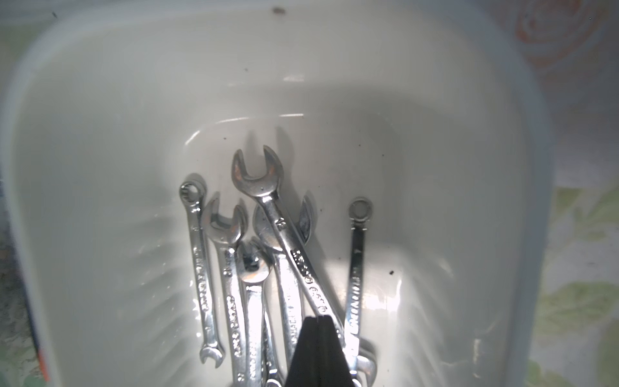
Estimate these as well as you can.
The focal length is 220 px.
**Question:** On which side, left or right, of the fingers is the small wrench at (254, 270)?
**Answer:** To line up with the small wrench at (254, 270), the gripper must shift left.

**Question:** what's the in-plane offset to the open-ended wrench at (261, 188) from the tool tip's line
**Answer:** The end effector points straight at the open-ended wrench at (261, 188) after shifting 2.8 centimeters left and 4.0 centimeters up.

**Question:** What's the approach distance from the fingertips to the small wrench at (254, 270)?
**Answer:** The fingertips would draw even with the small wrench at (254, 270) after a forward move of 3.4 centimeters.

